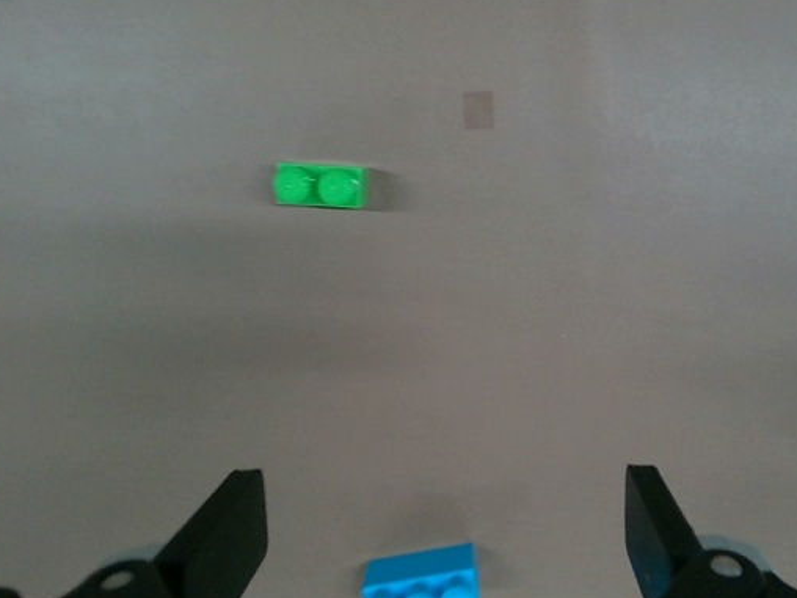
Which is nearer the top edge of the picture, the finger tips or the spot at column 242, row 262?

The spot at column 242, row 262 is nearer the top of the picture than the finger tips.

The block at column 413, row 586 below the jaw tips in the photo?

Yes.

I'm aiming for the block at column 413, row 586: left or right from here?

Left, as far as I can tell.

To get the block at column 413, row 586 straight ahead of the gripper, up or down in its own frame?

It's down in the gripper's frame.

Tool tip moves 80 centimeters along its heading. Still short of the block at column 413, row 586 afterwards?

No

